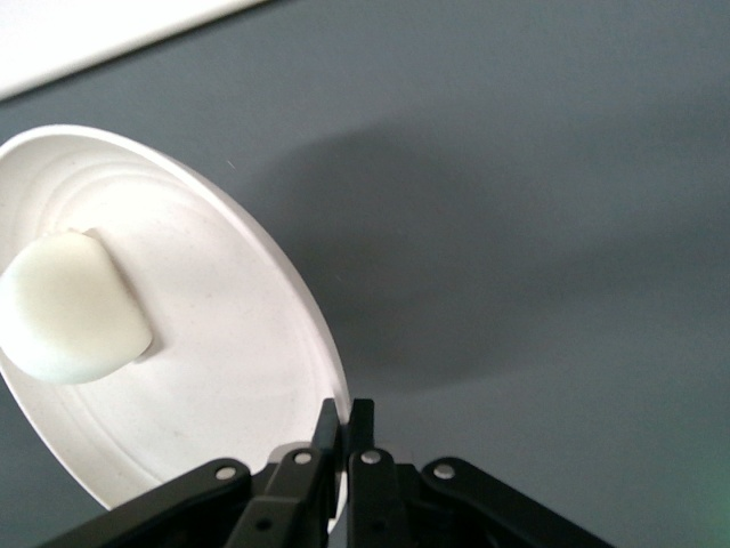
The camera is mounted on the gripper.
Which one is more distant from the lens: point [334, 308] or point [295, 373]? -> point [334, 308]
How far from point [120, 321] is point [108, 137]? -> 3.2 inches
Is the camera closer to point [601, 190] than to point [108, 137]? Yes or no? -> no
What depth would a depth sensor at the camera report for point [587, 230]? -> 12.1 inches
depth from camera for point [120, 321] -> 7.5 inches
